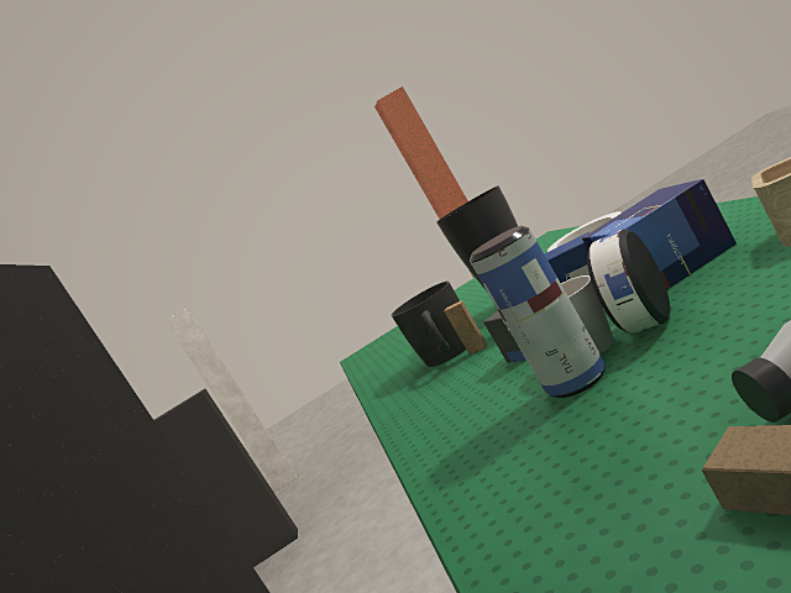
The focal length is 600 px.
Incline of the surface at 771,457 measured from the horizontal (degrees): 0
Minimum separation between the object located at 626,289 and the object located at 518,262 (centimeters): 2
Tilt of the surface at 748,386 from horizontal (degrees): 90
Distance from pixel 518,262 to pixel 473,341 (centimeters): 28
